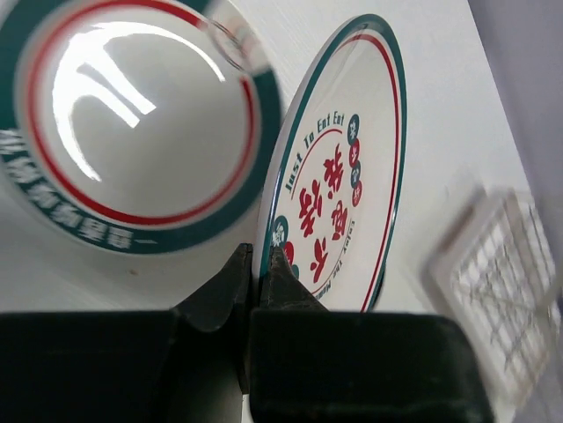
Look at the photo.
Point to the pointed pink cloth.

Not in view.

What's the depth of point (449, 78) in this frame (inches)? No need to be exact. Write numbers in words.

Seventeen inches.

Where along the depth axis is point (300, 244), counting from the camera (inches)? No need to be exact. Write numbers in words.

Seven inches.

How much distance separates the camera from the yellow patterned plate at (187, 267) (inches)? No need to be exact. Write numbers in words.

Can't see any yellow patterned plate.

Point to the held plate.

(342, 167)

